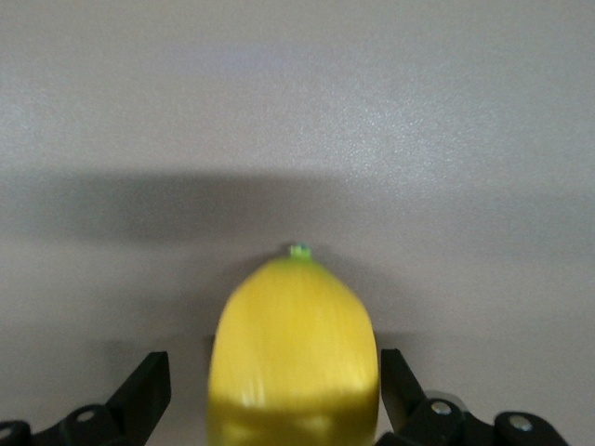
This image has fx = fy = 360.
Measured from the camera, is the lemon farther than the point at (240,154)? It may not be in the frame, in which case answer "not visible".
no
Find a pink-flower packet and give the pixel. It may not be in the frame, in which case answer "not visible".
not visible
